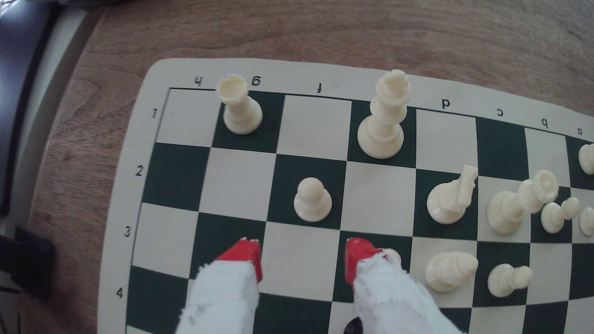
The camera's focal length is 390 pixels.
Prompt: Which has the larger depth value, the point at (177, 228) or the point at (186, 56)?
A: the point at (177, 228)
B: the point at (186, 56)
Response: B

Prompt: Which has the larger depth value, the point at (458, 299) or the point at (461, 104)?
A: the point at (461, 104)
B: the point at (458, 299)
Response: A

Prompt: Estimate the real-world distance between the point at (458, 299) and the point at (186, 56).
A: 13.4 centimetres
B: 36.0 centimetres
C: 58.9 centimetres
D: 22.0 centimetres
Response: D

Prompt: Tell me if the point at (264, 111) is nearer to the camera than 16 centimetres.
A: Yes
B: No
Response: B

Prompt: camera to the point at (522, 303) distance pls
A: 9.4 centimetres
B: 17.2 centimetres
Response: B

Prompt: Tell me the distance between the point at (583, 239) and the point at (177, 228).
A: 35.5 centimetres
B: 24.9 centimetres
Response: B

Prompt: Please give distance of the point at (522, 303) from the point at (264, 111).
A: 10.1 centimetres
B: 34.0 centimetres
C: 18.6 centimetres
Response: C

Prompt: depth of the point at (583, 239)
A: 3.8 centimetres
B: 8.3 centimetres
C: 18.0 centimetres
Response: C

